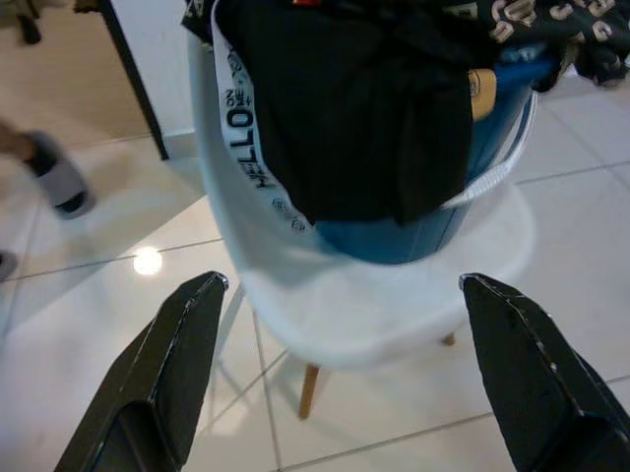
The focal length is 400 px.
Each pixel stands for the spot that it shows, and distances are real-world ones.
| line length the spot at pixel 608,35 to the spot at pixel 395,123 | 0.188m |
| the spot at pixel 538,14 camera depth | 0.324m |
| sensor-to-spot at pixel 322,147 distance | 0.369m |
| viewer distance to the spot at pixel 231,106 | 0.409m |
